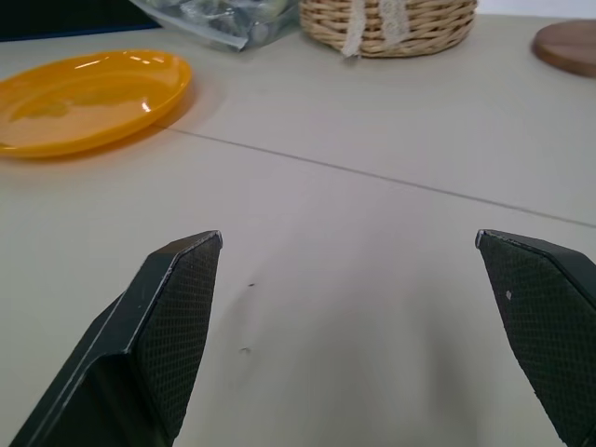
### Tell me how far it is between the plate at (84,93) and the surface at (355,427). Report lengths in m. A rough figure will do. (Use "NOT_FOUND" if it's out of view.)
0.39

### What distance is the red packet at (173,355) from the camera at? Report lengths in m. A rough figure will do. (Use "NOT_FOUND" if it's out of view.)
NOT_FOUND

